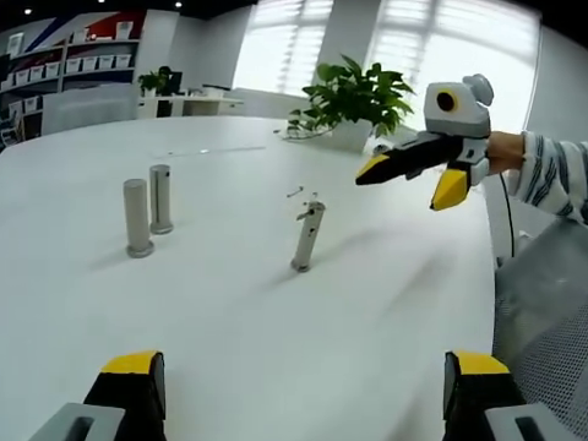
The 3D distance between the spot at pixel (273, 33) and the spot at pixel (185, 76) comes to 2.42 m.
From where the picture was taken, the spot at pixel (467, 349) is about 0.17 m away.
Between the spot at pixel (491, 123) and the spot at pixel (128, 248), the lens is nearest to the spot at pixel (128, 248).
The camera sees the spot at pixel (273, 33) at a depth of 3.14 m.
